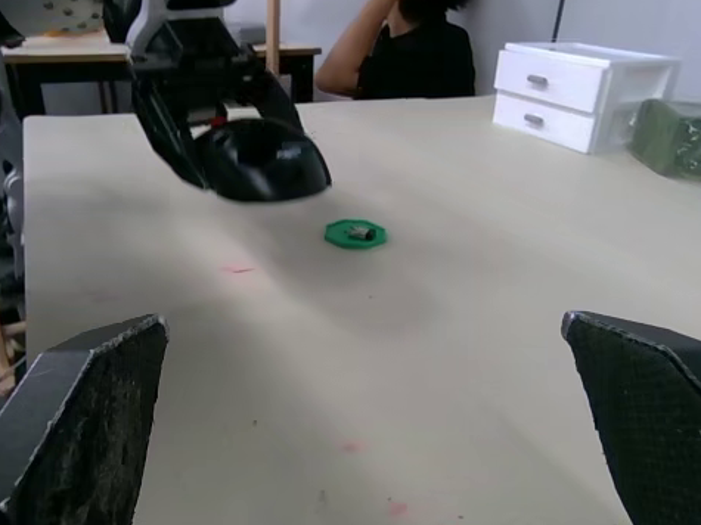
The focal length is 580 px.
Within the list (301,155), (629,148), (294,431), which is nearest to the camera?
(294,431)

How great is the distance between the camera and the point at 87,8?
1.171ft

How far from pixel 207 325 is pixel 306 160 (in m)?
0.107

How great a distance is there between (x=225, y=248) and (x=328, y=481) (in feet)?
0.746

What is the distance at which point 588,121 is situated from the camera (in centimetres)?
70.1

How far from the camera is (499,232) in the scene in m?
0.464

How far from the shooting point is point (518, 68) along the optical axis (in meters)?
0.778

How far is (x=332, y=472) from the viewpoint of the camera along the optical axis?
225 mm

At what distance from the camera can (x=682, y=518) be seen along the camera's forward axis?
73mm

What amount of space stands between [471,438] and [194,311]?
0.560 ft

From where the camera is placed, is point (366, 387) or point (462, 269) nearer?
point (366, 387)

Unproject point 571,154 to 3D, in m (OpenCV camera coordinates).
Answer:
(0.264, -0.130, 0.710)

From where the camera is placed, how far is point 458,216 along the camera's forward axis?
49.3cm

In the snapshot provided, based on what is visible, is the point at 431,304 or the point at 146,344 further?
the point at 431,304

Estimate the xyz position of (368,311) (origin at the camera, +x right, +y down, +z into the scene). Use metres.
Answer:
(0.010, 0.029, 0.339)

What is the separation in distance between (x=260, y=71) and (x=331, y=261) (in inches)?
5.26

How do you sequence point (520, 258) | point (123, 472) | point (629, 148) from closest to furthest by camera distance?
point (123, 472), point (520, 258), point (629, 148)

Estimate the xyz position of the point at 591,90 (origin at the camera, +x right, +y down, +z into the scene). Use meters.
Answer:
(0.278, -0.199, 0.690)

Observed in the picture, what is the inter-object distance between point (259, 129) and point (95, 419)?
0.820 feet

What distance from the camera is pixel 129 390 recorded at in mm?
78

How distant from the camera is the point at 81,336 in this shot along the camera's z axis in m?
0.076

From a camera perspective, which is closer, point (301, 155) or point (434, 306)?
point (301, 155)

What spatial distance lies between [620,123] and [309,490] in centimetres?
65.2
